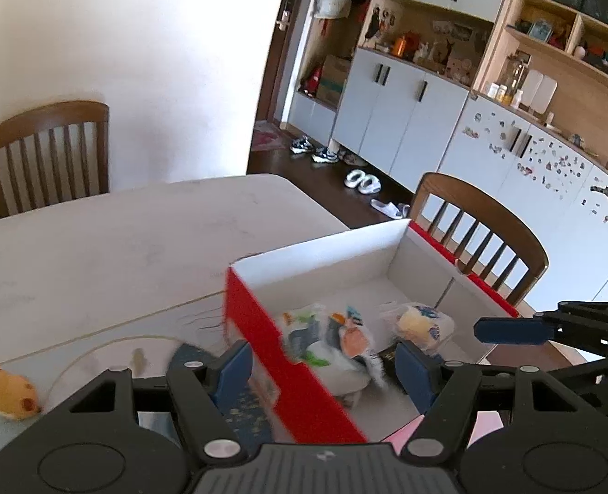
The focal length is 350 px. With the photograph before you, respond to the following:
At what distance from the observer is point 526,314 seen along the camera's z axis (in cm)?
172.0

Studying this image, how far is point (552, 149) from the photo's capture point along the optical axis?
4.640 feet

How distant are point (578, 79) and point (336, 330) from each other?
2149 mm

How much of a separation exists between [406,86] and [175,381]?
2.373 metres

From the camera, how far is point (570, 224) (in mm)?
1414

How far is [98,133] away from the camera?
95.0 cm

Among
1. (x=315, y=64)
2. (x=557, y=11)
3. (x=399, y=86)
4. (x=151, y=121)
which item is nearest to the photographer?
(x=151, y=121)

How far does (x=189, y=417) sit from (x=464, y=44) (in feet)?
8.570

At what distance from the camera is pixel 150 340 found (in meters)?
0.358

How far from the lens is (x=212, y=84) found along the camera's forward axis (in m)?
1.162

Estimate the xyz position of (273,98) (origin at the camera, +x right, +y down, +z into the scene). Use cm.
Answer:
(-31.1, -142.8, 312.5)

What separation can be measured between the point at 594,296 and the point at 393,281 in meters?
1.634

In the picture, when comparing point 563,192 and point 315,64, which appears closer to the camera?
point 563,192

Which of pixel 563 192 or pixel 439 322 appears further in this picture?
pixel 563 192

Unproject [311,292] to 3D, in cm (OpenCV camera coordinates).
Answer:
(0.9, 5.7, 43.7)

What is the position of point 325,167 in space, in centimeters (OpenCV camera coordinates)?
(16.5, -63.4, 271.7)

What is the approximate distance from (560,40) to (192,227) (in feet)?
6.920

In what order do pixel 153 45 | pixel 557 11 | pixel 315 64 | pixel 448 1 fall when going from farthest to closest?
pixel 315 64 → pixel 448 1 → pixel 557 11 → pixel 153 45

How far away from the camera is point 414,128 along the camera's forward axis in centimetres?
210.5

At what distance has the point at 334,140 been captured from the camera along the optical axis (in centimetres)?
273.1

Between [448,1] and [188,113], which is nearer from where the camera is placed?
[188,113]

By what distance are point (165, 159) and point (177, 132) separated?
0.114 m

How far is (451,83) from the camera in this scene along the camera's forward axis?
180.1 cm
